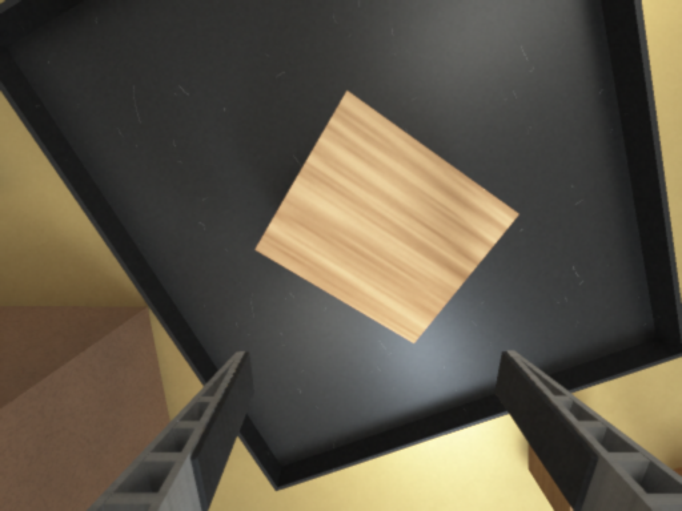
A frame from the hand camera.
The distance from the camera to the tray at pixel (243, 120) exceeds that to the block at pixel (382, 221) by 37 millimeters.
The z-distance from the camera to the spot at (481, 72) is 129 millimeters.
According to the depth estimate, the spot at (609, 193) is 144 millimeters from the camera.
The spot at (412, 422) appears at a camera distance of 183 millimeters.
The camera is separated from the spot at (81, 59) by 128 millimeters.
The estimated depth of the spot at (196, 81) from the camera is 131 millimeters.
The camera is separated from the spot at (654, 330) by 164 millimeters.
